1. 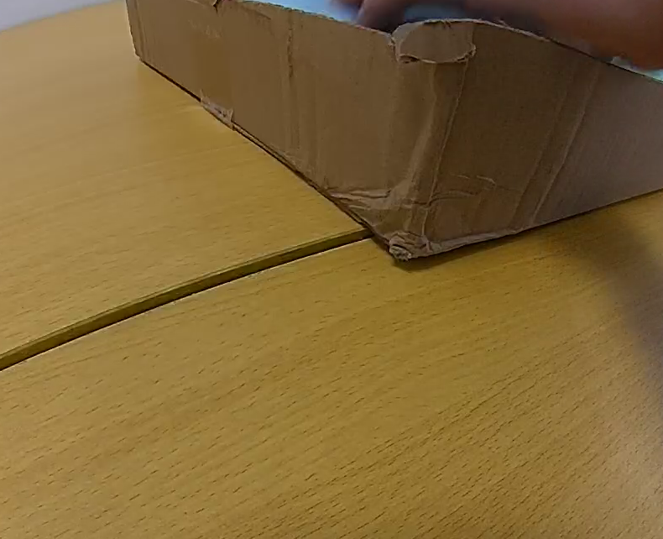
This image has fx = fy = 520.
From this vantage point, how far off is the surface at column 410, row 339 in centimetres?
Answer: 18.9
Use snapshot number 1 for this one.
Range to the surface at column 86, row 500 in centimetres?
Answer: 12.7
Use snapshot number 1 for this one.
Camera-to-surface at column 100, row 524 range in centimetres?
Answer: 12.2
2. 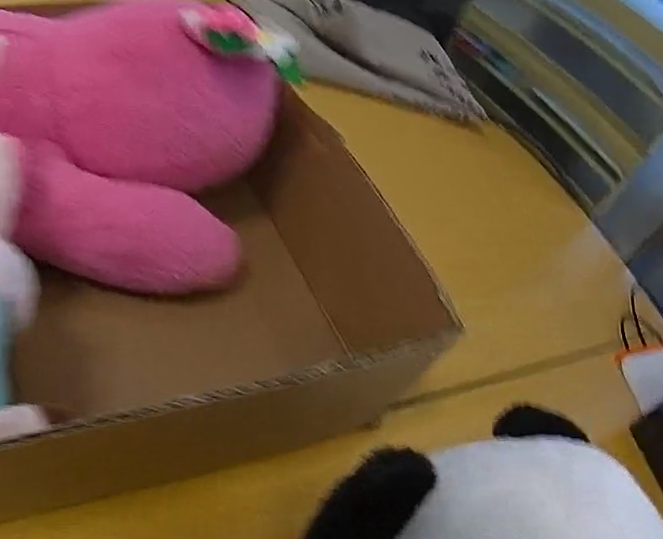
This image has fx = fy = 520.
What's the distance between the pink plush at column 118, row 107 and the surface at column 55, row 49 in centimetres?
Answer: 5.4
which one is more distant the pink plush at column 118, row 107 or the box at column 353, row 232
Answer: box
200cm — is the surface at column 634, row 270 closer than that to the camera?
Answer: Yes
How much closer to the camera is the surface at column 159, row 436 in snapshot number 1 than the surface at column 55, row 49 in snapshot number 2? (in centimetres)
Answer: 8.5
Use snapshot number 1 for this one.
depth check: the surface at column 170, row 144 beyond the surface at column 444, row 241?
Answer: Yes
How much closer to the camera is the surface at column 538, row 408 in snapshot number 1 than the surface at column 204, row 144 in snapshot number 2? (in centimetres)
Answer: 9.3
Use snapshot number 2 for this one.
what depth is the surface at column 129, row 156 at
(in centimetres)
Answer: 24.8
